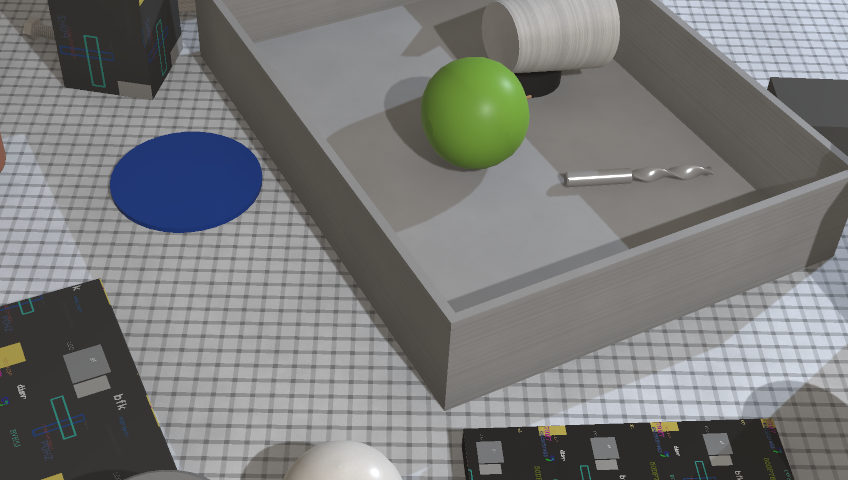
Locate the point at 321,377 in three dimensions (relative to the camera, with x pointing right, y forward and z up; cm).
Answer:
(-6.1, 73.1, -8.2)

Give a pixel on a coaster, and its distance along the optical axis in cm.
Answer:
[186, 182], 84.9 cm

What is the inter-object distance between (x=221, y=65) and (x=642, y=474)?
1.489 feet

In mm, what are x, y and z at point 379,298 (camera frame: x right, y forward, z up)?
(-28, 758, -36)

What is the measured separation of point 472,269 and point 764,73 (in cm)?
33.8

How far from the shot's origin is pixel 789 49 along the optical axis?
1.007 metres

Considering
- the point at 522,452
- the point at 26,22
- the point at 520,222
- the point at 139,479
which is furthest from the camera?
the point at 26,22

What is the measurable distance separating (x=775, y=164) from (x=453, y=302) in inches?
9.83

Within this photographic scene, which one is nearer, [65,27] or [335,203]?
[335,203]

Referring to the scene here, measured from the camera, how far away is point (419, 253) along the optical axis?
808mm

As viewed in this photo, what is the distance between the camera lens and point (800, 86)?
0.872m

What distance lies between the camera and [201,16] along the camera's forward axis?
931 mm

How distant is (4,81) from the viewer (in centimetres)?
93.3

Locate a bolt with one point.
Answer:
(37, 29)

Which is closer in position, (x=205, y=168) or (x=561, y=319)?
(x=561, y=319)

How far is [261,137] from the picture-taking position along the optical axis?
884mm

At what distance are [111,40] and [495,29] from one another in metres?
0.280

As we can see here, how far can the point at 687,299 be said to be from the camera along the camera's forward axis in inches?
30.26

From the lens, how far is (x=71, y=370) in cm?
66.8
